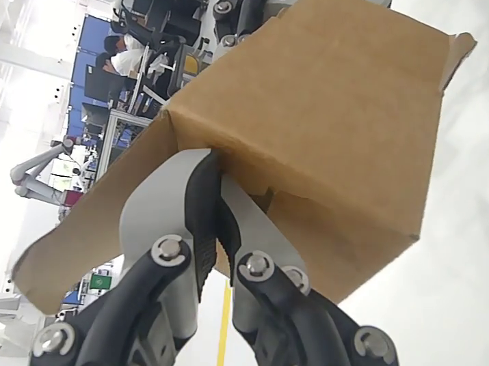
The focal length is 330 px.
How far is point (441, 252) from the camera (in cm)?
31.3
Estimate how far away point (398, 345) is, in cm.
33.4
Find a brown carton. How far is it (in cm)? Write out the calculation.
Position in the image: (323, 112)
Edges: (182, 90), (354, 288)
Span in the image = sqrt((354 - 182)^2 + (288 - 90)^2) = 262 px
Actual span: about 10.2 cm
Distance from the camera = focal length * actual span / span in the image = 330 * 10.2 / 262 = 12.8 cm
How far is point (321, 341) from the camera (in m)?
0.070
